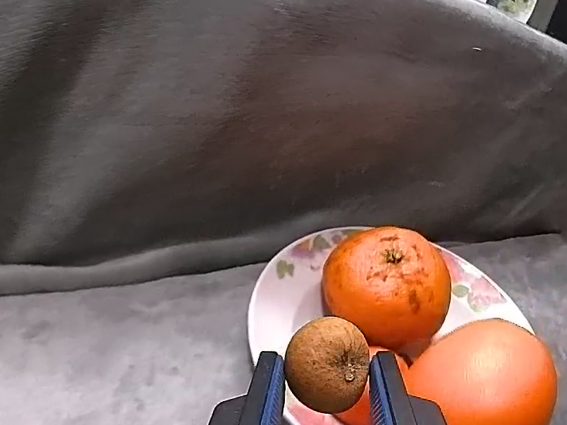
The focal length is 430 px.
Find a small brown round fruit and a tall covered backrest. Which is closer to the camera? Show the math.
Small brown round fruit: at (327, 364), depth: about 11.3 cm
Tall covered backrest: at (125, 81), depth: about 17.7 cm
Comparison: 11.3 < 17.7
Closer to the camera: small brown round fruit
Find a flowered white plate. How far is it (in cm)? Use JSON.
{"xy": [274, 289], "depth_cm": 23.4}
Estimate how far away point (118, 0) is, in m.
0.150
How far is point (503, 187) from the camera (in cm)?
35.2
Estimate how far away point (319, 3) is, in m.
0.187
